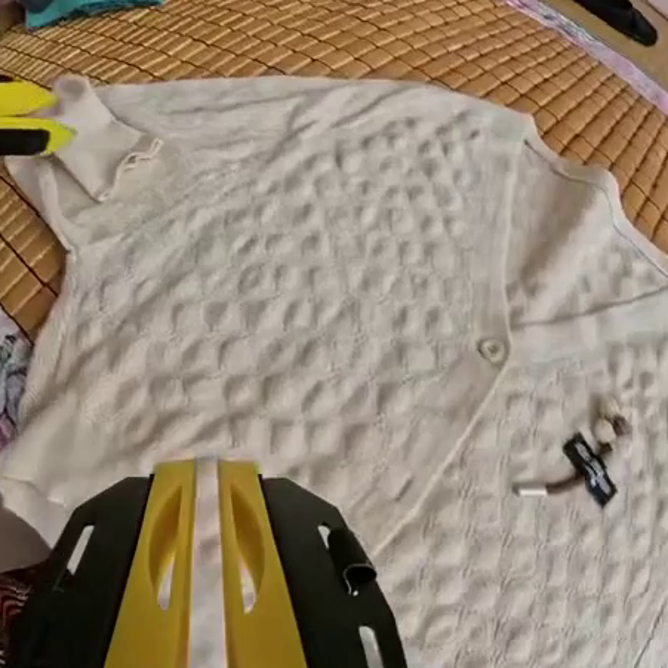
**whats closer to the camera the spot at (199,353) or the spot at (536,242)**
the spot at (199,353)

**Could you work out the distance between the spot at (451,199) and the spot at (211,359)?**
230 mm

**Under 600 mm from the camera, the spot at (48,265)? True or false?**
true

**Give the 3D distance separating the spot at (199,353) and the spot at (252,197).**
133 mm

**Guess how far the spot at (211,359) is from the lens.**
262 mm

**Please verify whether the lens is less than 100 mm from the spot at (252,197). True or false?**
false

